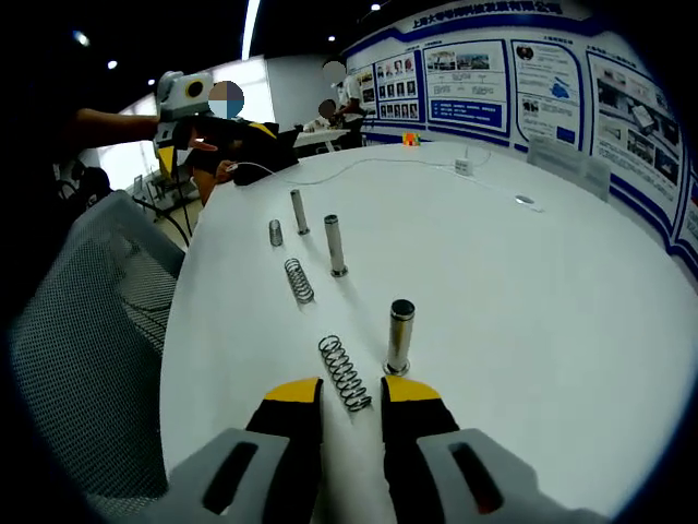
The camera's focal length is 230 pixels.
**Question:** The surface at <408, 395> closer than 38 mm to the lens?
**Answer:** No.

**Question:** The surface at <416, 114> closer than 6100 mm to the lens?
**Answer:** Yes.

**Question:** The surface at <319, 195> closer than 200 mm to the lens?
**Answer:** No.

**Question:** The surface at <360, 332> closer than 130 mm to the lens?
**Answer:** No.

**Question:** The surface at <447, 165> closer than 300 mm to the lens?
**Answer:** No.

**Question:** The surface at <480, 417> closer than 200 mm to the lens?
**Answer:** Yes.

